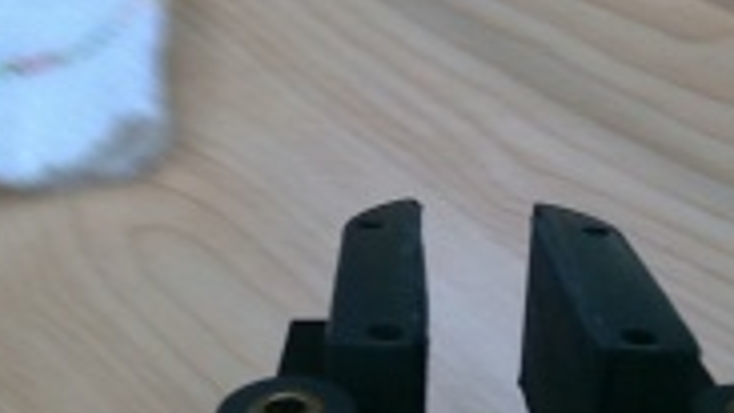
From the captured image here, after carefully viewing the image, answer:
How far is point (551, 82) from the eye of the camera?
19.0cm

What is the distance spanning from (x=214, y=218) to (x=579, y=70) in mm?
86

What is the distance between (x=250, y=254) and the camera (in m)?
0.165

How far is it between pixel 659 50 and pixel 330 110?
0.075m

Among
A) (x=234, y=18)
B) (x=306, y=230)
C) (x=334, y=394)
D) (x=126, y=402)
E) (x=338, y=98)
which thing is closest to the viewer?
(x=334, y=394)

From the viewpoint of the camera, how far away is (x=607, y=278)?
0.275 feet

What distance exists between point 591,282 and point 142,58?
5.19 inches

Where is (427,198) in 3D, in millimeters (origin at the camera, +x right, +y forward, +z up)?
(12, 171, 1)

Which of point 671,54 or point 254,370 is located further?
point 671,54

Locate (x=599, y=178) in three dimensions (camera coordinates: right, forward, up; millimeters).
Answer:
(46, 171, 5)

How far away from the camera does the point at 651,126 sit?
0.587 feet

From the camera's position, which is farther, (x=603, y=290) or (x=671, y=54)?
(x=671, y=54)

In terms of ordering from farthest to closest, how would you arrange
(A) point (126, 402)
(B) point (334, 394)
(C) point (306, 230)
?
(C) point (306, 230)
(A) point (126, 402)
(B) point (334, 394)

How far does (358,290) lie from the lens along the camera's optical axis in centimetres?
8.5

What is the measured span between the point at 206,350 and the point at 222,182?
3.9 cm

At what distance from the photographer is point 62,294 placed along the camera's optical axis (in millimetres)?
162

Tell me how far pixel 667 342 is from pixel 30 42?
168mm

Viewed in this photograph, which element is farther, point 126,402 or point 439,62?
point 439,62

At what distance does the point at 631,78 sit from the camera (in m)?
0.189

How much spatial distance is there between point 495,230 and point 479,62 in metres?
0.048

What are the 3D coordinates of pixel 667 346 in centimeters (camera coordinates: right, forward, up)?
(2.6, 7.2, -1.2)

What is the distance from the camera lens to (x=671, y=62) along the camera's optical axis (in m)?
0.191

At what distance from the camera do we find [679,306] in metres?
0.150
